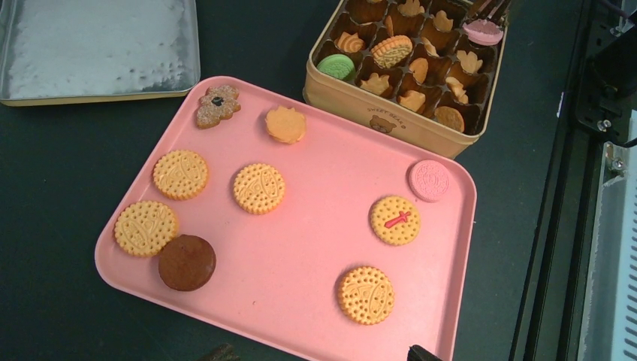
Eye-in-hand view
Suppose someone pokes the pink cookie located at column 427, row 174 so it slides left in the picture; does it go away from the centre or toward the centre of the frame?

toward the centre

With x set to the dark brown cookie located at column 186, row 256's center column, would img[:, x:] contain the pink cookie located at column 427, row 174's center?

yes

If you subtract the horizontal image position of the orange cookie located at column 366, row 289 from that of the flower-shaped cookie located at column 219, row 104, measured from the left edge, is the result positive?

no

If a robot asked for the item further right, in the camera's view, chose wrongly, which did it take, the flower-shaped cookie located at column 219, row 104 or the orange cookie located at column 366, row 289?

the flower-shaped cookie

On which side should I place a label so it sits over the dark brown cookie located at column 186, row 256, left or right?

left

